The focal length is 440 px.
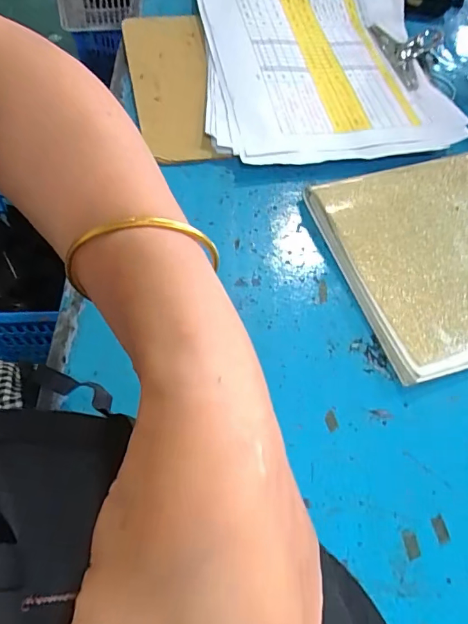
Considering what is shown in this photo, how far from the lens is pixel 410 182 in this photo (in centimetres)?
36.6

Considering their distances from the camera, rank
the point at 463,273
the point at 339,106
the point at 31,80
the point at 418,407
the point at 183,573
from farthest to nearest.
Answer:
the point at 339,106 → the point at 463,273 → the point at 418,407 → the point at 31,80 → the point at 183,573

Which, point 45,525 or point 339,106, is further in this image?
point 339,106

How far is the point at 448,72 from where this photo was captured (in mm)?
484

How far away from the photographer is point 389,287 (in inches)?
13.10

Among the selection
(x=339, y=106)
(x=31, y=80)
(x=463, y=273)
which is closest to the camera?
(x=31, y=80)

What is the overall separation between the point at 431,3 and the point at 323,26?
15.1cm

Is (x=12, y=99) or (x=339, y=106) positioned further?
(x=339, y=106)

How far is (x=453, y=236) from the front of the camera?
0.350 metres

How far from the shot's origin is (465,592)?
25.4cm

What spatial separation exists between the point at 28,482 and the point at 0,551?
28 millimetres

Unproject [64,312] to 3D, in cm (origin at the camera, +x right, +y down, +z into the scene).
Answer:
(-12.0, 0.0, 30.7)

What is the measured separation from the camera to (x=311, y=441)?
0.284m

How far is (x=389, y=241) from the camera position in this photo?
0.349m

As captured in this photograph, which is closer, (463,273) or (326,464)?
(326,464)

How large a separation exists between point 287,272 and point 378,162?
0.480ft

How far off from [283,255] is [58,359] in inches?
7.20

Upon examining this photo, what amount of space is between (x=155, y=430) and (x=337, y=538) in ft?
0.622

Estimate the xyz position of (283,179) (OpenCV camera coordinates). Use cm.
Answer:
(4.3, -11.7, 38.2)

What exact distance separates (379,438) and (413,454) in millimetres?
22

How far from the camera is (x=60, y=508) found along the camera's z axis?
195mm

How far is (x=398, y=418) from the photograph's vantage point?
29.7cm

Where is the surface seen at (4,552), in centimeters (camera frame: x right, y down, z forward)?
(-9.5, 9.9, 18.3)
